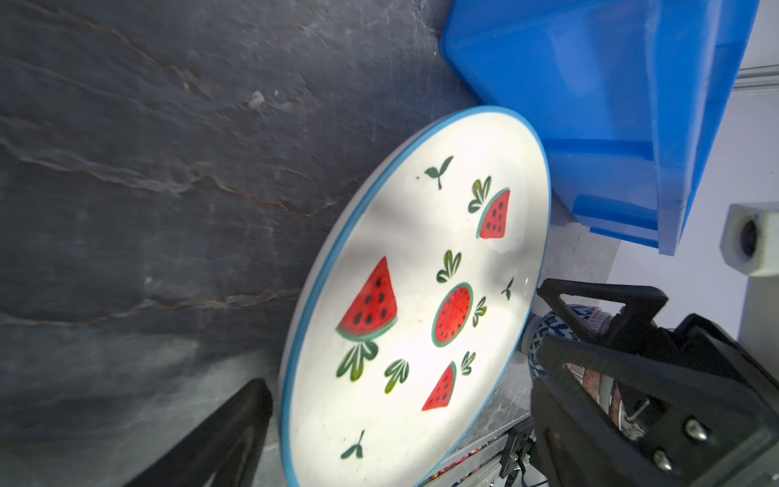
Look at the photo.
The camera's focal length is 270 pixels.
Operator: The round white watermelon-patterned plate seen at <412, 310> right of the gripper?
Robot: yes
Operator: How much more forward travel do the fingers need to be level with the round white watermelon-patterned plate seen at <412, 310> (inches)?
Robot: 2.0 in
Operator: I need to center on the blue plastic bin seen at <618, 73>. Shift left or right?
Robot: right
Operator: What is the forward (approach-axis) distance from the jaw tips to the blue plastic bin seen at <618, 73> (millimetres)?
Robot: 63 mm
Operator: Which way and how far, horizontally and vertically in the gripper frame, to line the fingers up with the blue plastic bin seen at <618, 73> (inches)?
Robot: 3.6 in to the right, 3.7 in up
